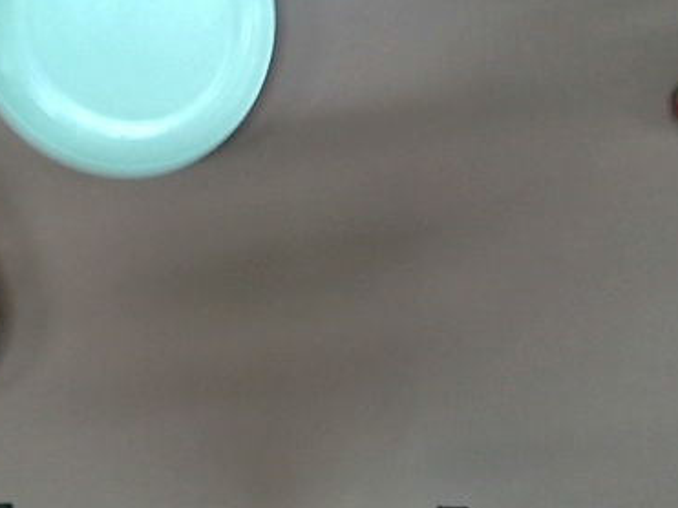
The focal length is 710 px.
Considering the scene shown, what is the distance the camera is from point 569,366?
57.7cm

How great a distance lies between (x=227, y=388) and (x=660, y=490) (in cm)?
38.1

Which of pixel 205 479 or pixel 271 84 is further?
pixel 205 479

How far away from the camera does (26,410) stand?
558 millimetres

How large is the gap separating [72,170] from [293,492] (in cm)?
32.5

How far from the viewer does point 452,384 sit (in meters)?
0.58

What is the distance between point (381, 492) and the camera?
24.12 inches

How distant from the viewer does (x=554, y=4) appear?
474mm

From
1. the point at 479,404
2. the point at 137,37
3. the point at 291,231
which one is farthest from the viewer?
the point at 479,404

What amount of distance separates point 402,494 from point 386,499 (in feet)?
0.05

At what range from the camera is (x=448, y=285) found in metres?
0.54

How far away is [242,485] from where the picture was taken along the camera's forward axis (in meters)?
0.60

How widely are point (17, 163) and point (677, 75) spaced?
1.504 ft

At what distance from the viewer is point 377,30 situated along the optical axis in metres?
0.47

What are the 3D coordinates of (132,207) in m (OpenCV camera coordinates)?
(-0.150, -0.034, 0.501)

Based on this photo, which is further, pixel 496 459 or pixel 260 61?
pixel 496 459

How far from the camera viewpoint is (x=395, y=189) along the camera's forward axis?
51.2 centimetres

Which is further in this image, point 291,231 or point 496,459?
point 496,459

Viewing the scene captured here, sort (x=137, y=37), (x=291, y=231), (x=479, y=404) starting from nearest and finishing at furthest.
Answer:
(x=137, y=37)
(x=291, y=231)
(x=479, y=404)

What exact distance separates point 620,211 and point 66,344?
42.8 cm

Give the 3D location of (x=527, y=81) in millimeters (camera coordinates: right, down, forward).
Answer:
(126, -117, 491)

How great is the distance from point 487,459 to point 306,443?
0.15 meters

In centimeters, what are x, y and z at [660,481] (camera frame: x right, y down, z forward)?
(27.2, 19.4, 62.7)
